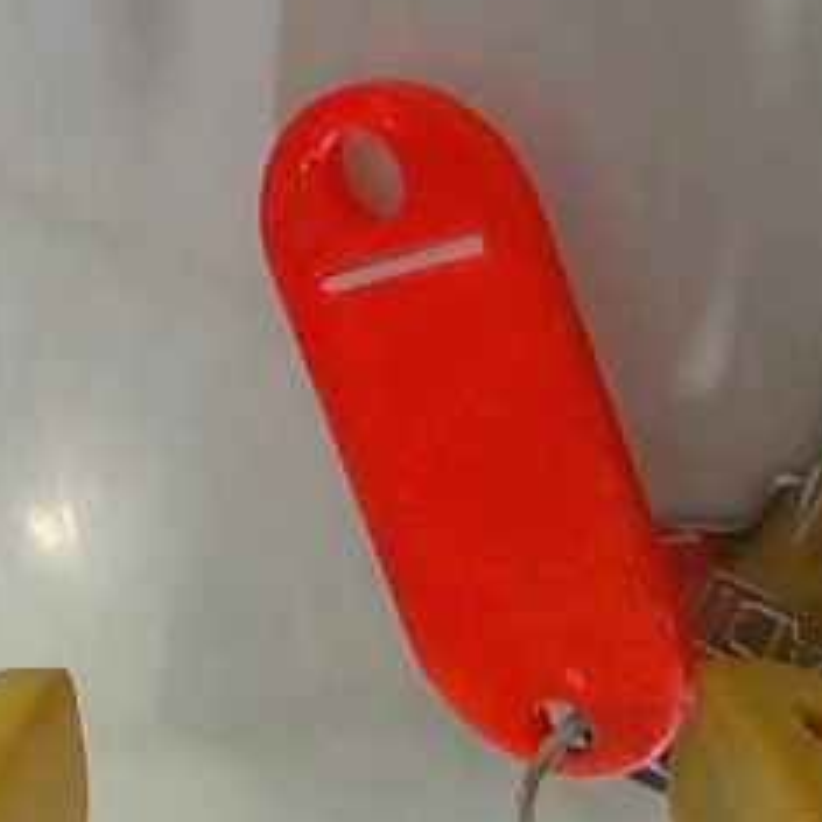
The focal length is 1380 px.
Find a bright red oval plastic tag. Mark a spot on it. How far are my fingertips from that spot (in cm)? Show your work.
Where the fingertips would meet: pixel (376, 744), depth: about 9.3 cm
Bright red oval plastic tag: pixel (428, 306), depth: about 8.9 cm
Ahead = object depth - fingertip depth = 8.9 - 9.3 = -0.4 cm
Right of the fingertips: about 0.3 cm
Down from the fingertips: about -3.0 cm
Total distance = sqrt(ahead^2 + right^2 + down^2) = sqrt((-0.4)^2 + 0.3^2 + (-3.0)^2) = 3.0 cm
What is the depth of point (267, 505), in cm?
10.1
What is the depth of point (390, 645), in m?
0.100
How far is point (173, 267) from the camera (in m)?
0.100
